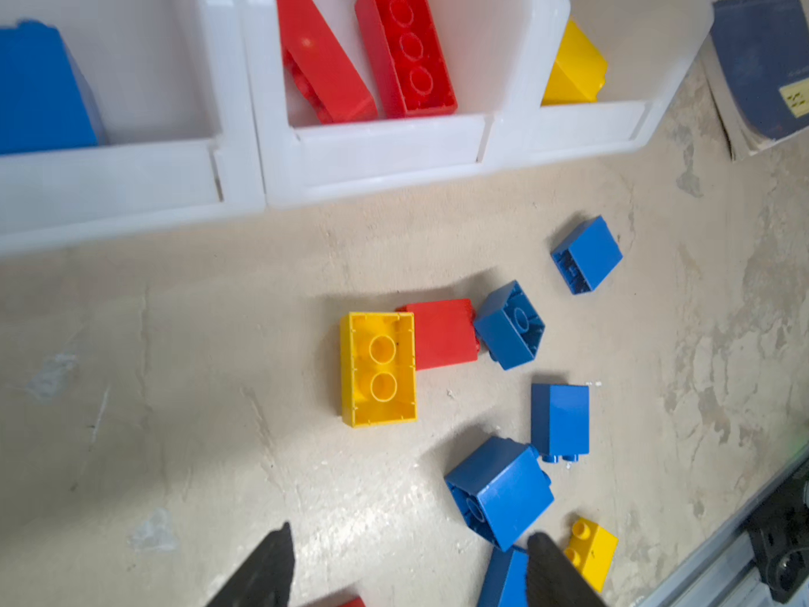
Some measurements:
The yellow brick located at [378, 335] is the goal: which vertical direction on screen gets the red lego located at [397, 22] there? down
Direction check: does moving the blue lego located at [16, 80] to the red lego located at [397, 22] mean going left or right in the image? right
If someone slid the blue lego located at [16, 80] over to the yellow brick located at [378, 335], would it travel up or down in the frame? down
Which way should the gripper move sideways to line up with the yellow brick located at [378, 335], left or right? left
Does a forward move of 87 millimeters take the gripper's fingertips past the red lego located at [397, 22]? nope
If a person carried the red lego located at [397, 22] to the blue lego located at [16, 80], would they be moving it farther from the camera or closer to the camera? closer
